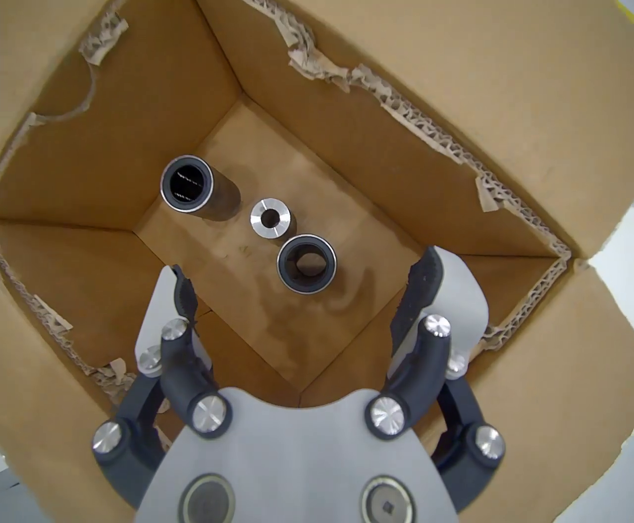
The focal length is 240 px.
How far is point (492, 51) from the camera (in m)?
0.10
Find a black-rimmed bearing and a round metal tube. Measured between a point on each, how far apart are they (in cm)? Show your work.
Black-rimmed bearing: pixel (302, 280), depth ≈ 21.8 cm
Round metal tube: pixel (192, 187), depth ≈ 23.1 cm
Gap across the image ≈ 14.1 cm
Depth gap = 23.1 − 21.8 = 1.3 cm
Total distance = √(gap across the image² + depth gap²) = √(14.1² + 1.3²) = 14.2 cm
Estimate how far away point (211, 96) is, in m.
0.24
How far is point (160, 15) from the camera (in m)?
0.15
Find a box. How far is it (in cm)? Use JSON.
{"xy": [476, 130], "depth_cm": 10.3}
